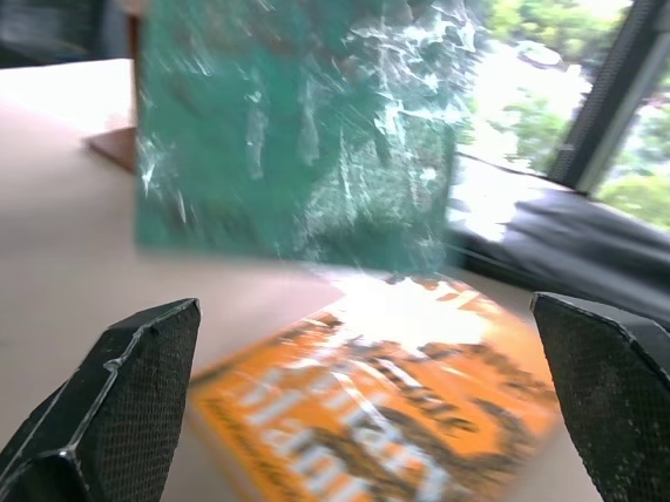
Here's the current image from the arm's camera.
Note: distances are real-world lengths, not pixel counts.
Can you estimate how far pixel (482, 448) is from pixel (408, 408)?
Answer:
4 cm.
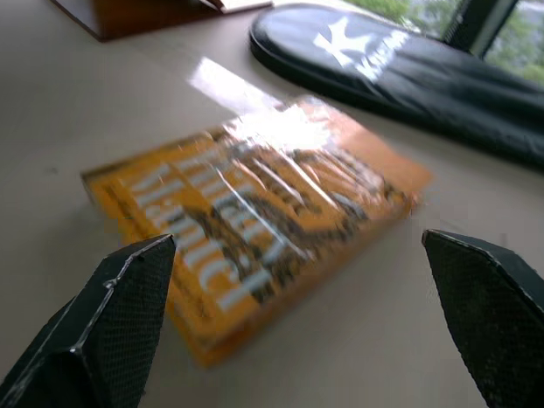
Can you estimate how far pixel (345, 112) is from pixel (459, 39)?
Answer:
42 cm.
